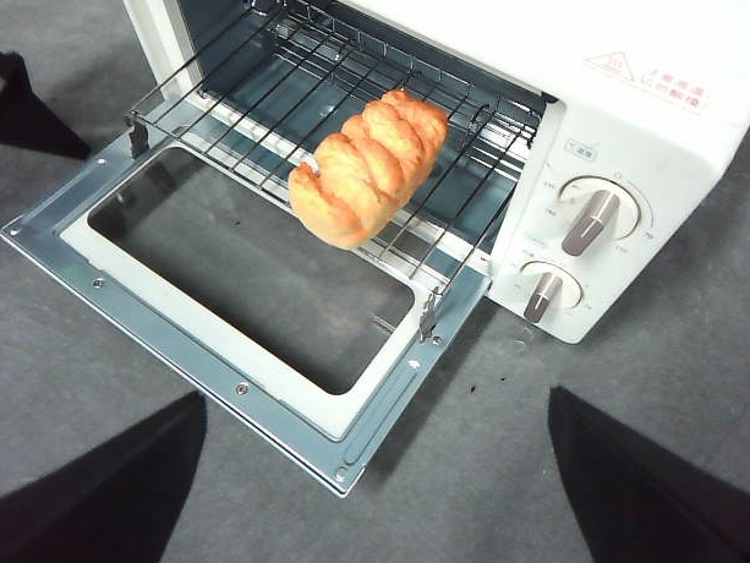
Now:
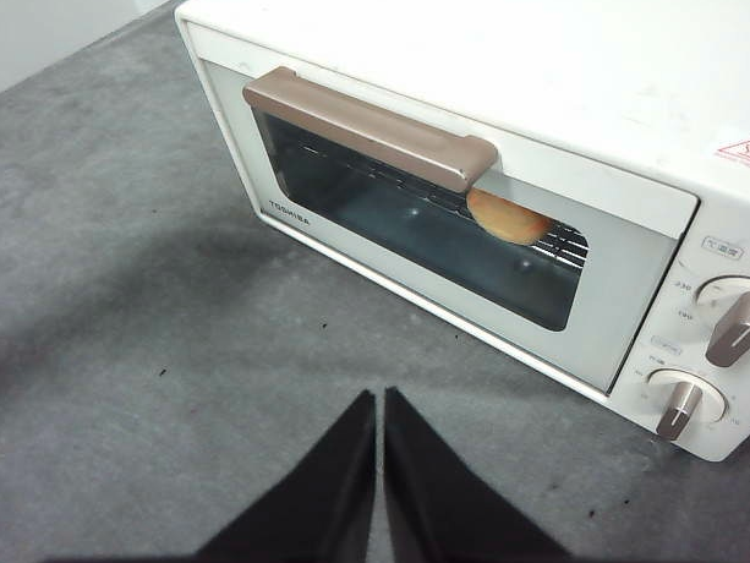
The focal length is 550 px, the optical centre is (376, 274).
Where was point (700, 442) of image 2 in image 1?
[560, 325]
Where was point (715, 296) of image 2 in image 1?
[573, 195]
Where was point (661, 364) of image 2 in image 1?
[531, 256]
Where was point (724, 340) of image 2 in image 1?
[575, 232]
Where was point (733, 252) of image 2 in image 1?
[589, 154]
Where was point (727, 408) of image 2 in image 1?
[582, 295]
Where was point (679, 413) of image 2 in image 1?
[541, 298]
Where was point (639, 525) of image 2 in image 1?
[510, 397]
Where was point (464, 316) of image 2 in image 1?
hidden
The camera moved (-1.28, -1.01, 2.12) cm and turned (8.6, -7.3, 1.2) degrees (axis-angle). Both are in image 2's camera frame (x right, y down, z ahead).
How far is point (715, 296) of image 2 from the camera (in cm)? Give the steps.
Same point in image 1: (573, 195)
Lens distortion: small
With the camera's turn undone = (573, 195) rotated by (-8.6, 7.3, -1.2) degrees = (653, 271)
Shift in x = 653 − 715 = -62 px
Pixels from centre = 653 − 376 = 277 px
Depth = (focal length × move right − pixels from centre × move ahead) ÷ shift = (550 × (-1.28) − 277 × 2.12) ÷ (-62) = (-704 − 587.24) ÷ (-62) = -1291.24 ÷ (-62) = 20.8 cm
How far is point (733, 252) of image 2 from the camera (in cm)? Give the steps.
Same point in image 1: (589, 154)
Lens distortion: small
With the camera's turn undone = (589, 154) rotated by (-8.6, 7.3, -1.2) degrees = (666, 229)
Shift in x = 666 − 733 = -67 px
Pixels from centre = 666 − 376 = 290 px
Depth = (focal length × move right − pixels from centre × move ahead) ÷ shift = (550 × (-1.28) − 290 × 2.12) ÷ (-67) = (-704 − 614.8) ÷ (-67) = -1318.8 ÷ (-67) = 19.7 cm
